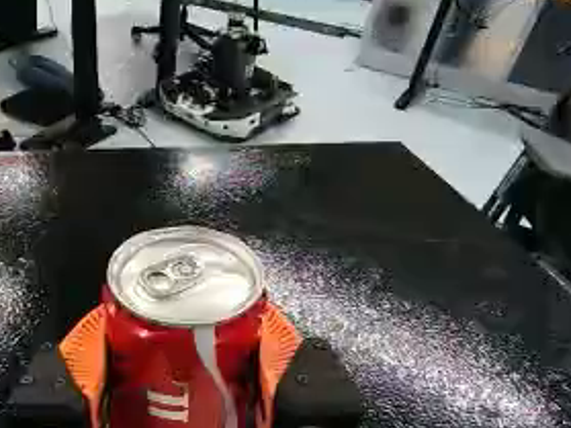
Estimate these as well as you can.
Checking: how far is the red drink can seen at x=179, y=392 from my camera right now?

0.5 feet

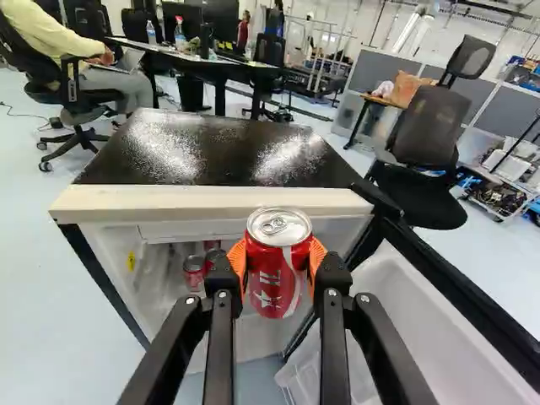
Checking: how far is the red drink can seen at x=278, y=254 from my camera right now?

0.5 feet

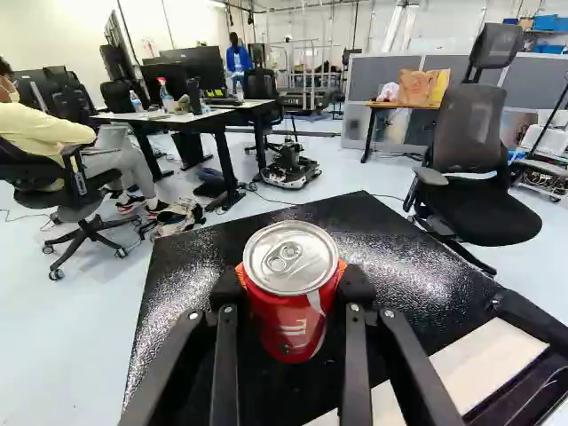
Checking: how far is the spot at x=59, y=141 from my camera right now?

3.5 feet

